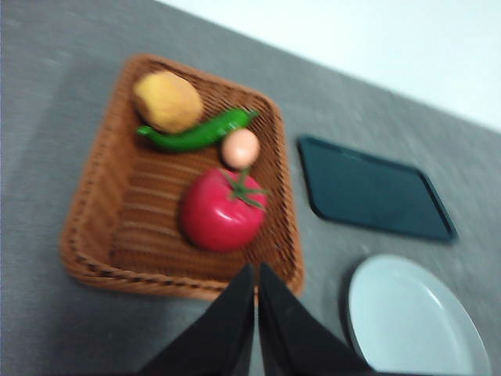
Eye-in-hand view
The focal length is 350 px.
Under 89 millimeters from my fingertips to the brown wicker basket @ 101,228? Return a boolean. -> false
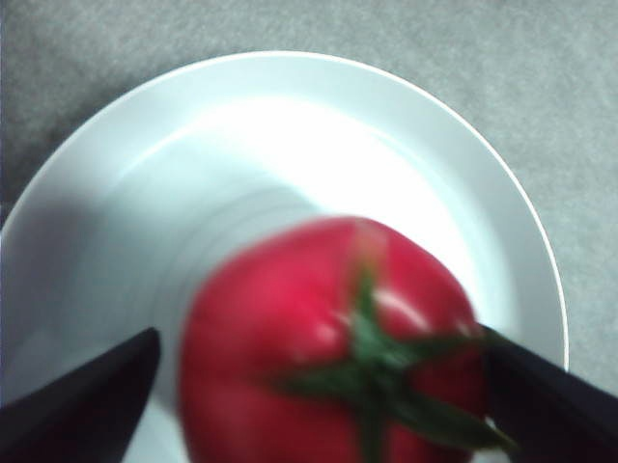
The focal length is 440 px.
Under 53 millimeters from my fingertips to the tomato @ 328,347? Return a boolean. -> true
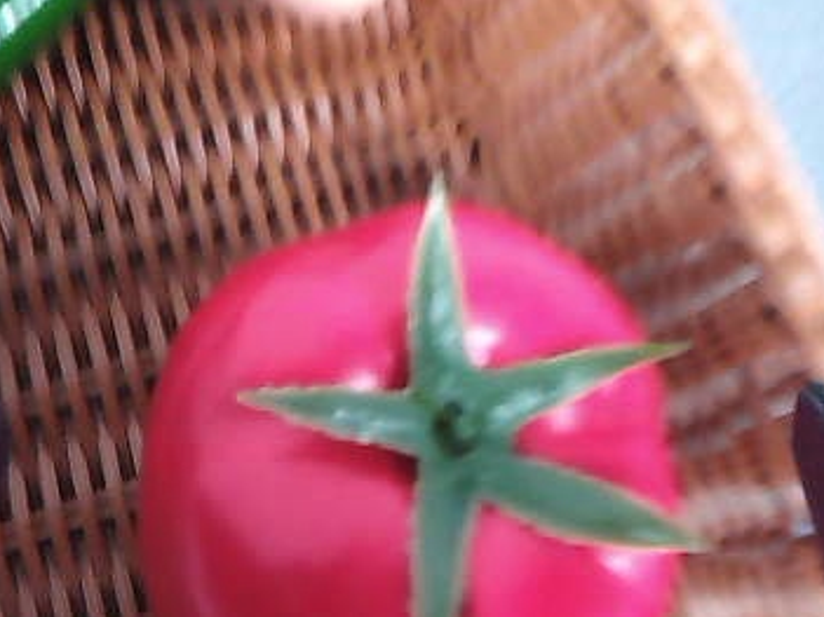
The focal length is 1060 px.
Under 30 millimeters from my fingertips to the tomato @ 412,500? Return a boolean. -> true
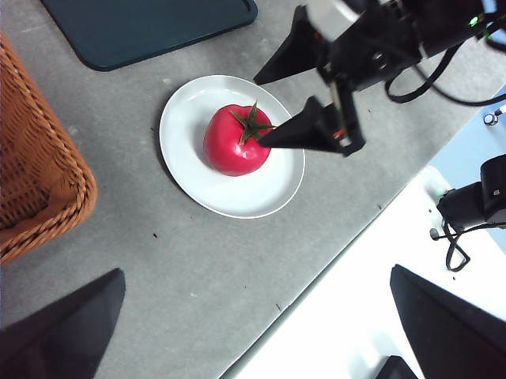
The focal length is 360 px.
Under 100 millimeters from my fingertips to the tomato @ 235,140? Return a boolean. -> false
